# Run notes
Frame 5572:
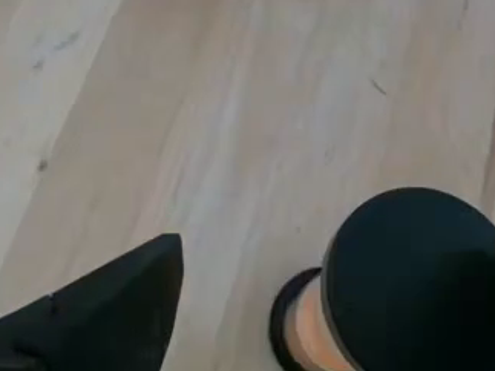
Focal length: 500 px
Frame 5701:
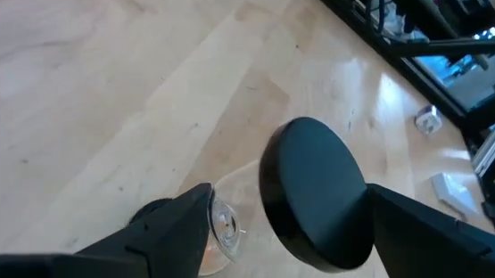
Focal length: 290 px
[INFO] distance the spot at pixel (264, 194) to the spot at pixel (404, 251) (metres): 0.04
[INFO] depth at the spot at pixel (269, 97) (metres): 0.26
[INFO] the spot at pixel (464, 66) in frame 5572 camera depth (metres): 0.21
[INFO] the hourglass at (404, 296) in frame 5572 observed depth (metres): 0.10
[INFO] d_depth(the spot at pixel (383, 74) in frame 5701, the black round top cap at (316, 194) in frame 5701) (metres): 0.37
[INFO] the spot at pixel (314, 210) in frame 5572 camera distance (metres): 0.20
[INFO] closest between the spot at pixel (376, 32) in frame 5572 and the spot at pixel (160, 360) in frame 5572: spot at pixel (160, 360) in frame 5572
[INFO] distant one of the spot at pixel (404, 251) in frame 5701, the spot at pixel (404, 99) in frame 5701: spot at pixel (404, 99) in frame 5701
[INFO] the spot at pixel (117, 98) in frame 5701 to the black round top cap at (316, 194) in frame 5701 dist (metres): 0.14
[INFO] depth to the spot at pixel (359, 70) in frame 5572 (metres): 0.22
